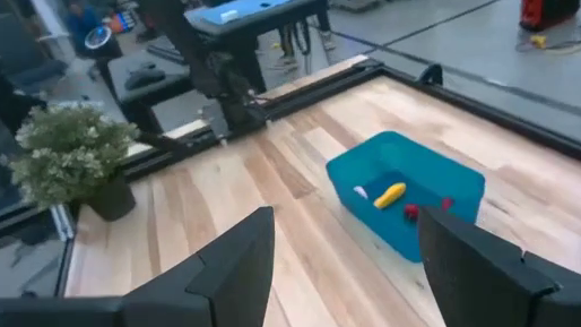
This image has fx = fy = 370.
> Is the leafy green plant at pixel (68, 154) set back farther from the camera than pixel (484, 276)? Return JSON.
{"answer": true}
